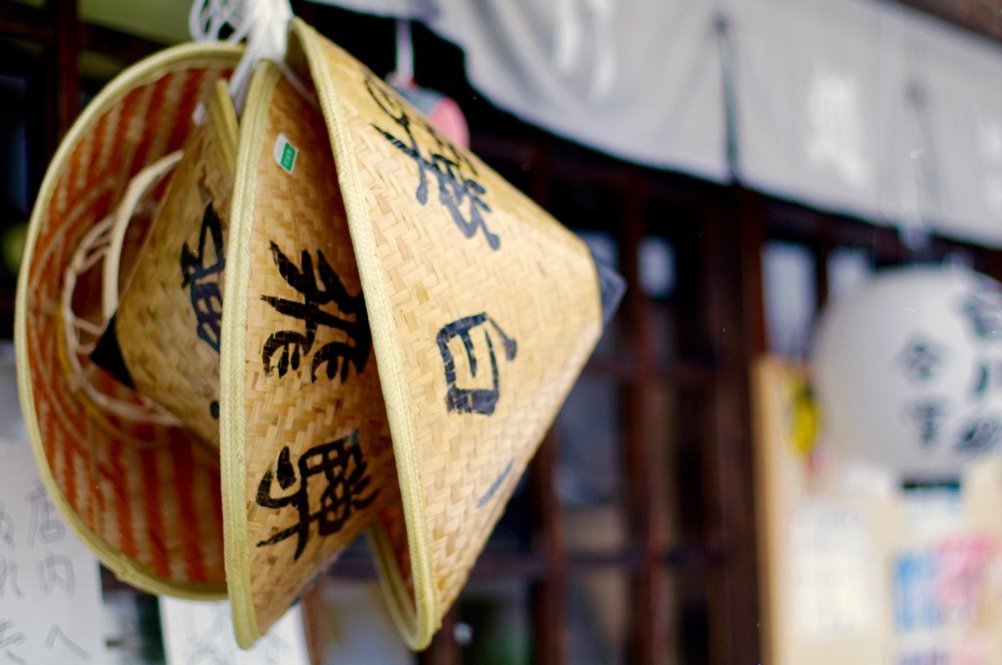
Of the white paper sign @ 831,571 and pixel 982,391, the lower depth value goes to pixel 982,391.
Pixel 949,0 is more remote from the camera than pixel 154,475 by 4.2ft.
Seen from the camera, pixel 553,289 lies at a depth of 3.3ft.
Pixel 982,391 and the white paper sign @ 831,571 are 1.8ft apart.
